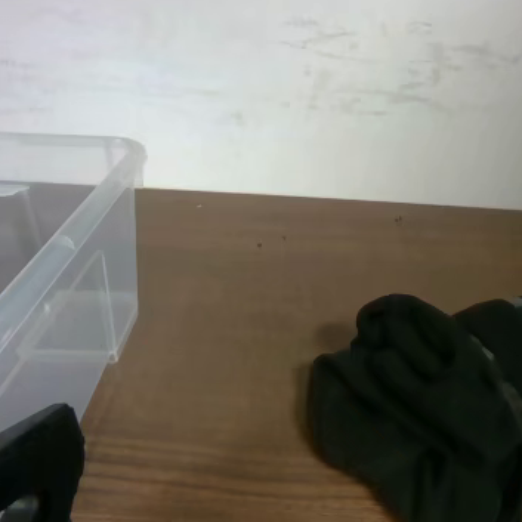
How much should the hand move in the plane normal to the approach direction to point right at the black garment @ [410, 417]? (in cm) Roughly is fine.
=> 5cm right; 12cm down
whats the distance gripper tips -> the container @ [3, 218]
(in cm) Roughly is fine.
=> 36cm
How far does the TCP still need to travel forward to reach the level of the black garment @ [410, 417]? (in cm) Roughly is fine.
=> 13cm
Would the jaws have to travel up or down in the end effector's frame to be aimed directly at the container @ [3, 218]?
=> down
